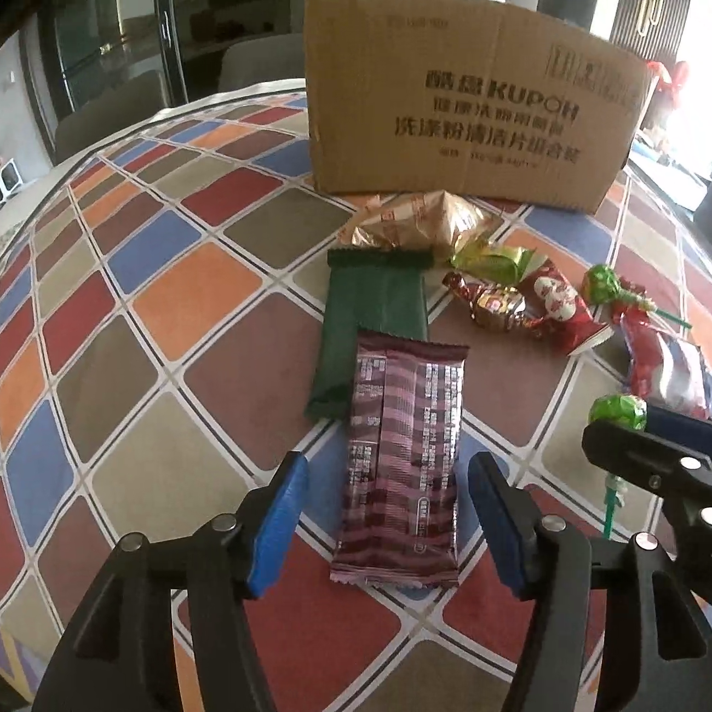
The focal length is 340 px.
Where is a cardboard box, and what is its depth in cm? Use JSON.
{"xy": [466, 97], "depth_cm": 14.5}
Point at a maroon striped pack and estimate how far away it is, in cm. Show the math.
Position in the image: (406, 414)
Edges: (348, 456), (454, 461)
Size in the image = sqrt((454 - 348)**2 + (461 - 456)**2) = 106 px
True size ~ 3.8 cm
Distance from the camera = focal length * true size / size in the image = 340 * 3.8 / 106 = 12.2 cm
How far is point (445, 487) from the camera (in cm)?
11.2
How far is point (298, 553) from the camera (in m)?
0.109
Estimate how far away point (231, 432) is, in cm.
13.0
